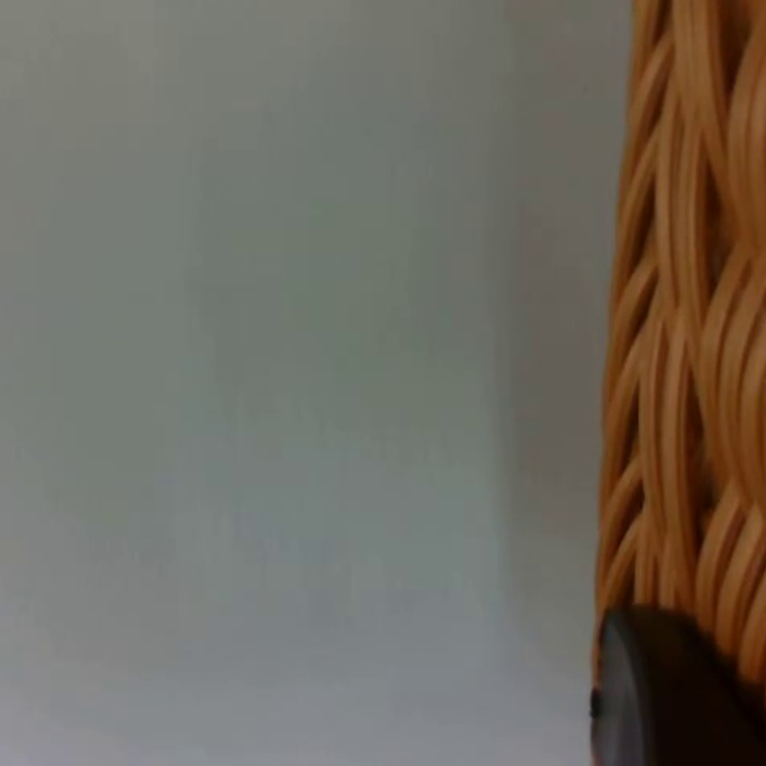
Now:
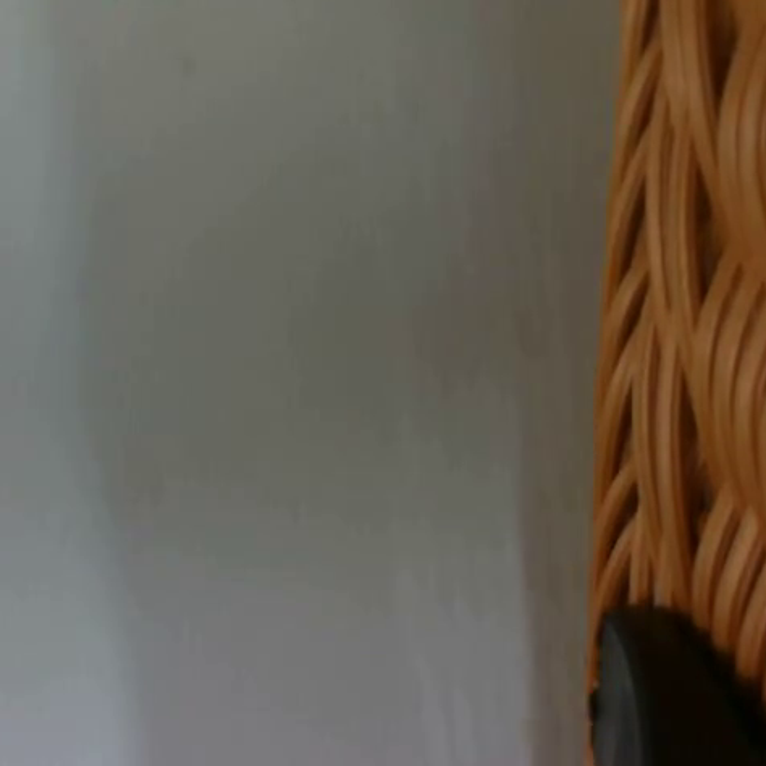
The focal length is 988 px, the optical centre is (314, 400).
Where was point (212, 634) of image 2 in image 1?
[417, 27]
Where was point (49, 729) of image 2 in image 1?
[312, 59]
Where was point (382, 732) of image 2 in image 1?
[522, 133]
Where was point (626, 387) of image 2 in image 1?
moved
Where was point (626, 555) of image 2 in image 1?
moved
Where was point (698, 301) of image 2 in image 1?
moved
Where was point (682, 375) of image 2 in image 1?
moved
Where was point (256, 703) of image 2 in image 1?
[441, 85]
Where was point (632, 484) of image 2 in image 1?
moved
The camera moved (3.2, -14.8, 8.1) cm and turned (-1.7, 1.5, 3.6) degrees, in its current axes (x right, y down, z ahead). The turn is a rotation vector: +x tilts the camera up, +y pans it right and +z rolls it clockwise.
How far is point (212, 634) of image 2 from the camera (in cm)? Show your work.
Match in image 1: (417, 27)
Lens distortion: small
Without the rotation = (417, 27) rotated by (1.7, -1.5, -3.6) degrees = (367, -11)
Shift in y = -11 - 634 = -645 px
Pixels from centre = -11 - 400 = -411 px
Depth = (focal length · move down - pixels from centre · move ahead) / shift = (988 · (-14.8) - (-411) · 8.1) / (-645) = (-14622.4 - (-3329.1)) / (-645) = -11293.3 / (-645) = 17.5 cm
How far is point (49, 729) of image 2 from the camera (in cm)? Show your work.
Match in image 1: (312, 59)
Lens distortion: small
Without the rotation = (312, 59) rotated by (1.7, -1.5, -3.6) degrees = (263, 27)
Shift in y = 27 - 729 = -702 px
Pixels from centre = 27 - 400 = -373 px
Depth = (focal length · move down - pixels from centre · move ahead) / shift = (988 · (-14.8) - (-373) · 8.1) / (-702) = (-14622.4 - (-3021.3)) / (-702) = -11601.1 / (-702) = 16.5 cm
